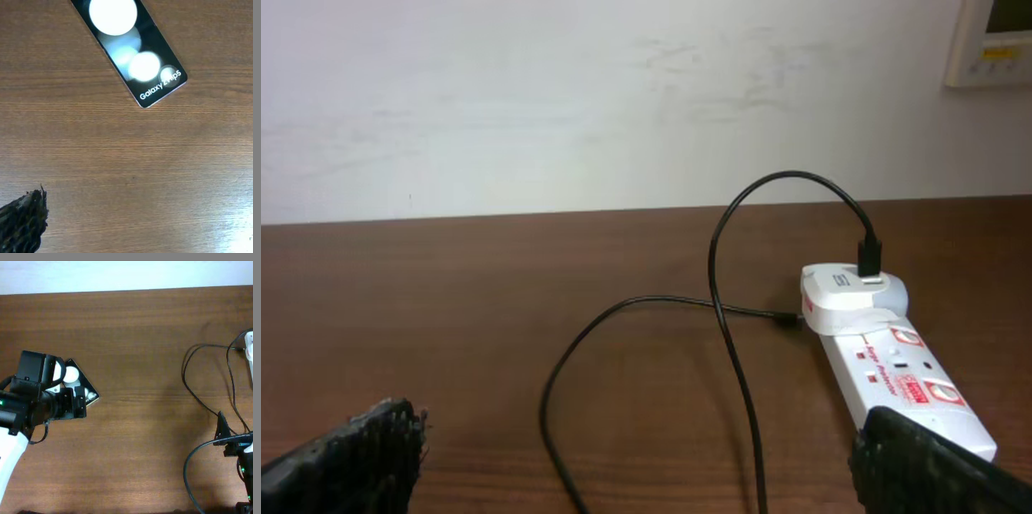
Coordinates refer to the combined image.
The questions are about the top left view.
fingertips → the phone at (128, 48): 22.3 cm
